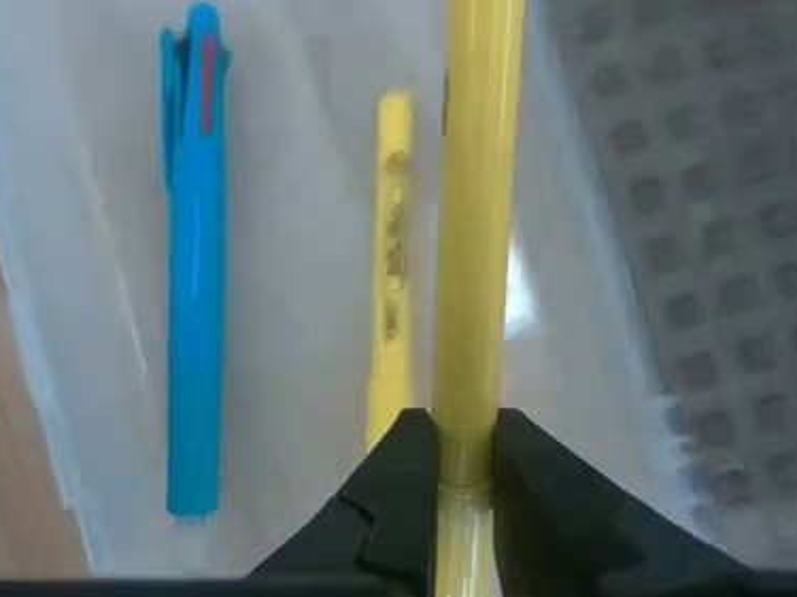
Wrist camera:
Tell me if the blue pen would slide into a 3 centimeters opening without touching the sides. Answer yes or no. Yes
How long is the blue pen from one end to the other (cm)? 13.5 centimeters
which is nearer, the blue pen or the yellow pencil The yellow pencil
